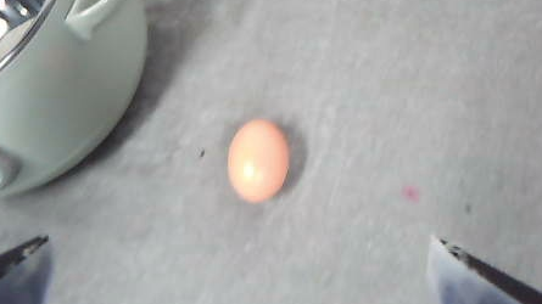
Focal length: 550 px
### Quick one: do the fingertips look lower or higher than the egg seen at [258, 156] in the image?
Lower

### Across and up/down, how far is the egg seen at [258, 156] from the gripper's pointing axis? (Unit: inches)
Right 0.1 in, then down 2.7 in

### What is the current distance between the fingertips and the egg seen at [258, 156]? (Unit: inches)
Roughly 9.8 in

